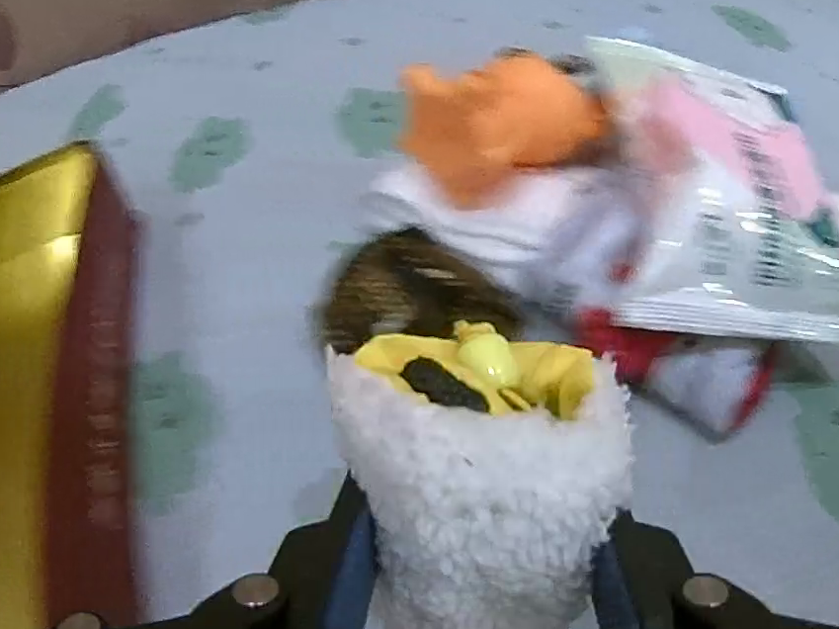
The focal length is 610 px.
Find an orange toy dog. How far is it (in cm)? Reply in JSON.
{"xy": [519, 113], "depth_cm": 20.5}
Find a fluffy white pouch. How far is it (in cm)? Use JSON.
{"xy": [491, 515], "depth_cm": 9.5}
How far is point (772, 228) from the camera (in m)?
0.168
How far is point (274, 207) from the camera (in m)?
0.260
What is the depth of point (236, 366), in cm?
20.6
